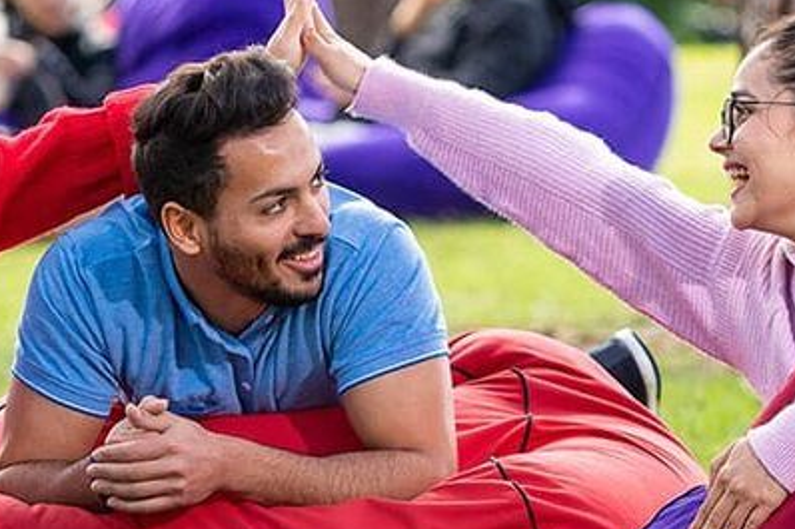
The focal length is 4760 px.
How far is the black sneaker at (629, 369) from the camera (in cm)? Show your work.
Edges: (591, 348), (658, 410)
Real span across the view ≈ 19.2 cm
Span in the image = √((658 - 591)² + (410 - 348)²) = 91 px
Depth = focal length × real span / span in the image = 4760 × 19.2 / 91 = 1004.3 cm
